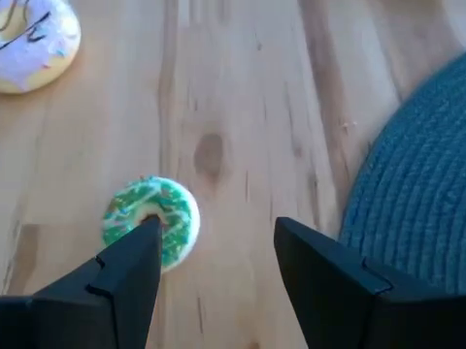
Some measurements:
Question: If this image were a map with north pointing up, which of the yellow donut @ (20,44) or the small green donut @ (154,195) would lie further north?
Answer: the yellow donut

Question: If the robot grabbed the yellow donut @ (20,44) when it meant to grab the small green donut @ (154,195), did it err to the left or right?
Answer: left

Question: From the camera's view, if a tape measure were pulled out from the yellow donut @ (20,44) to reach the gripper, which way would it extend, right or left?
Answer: right

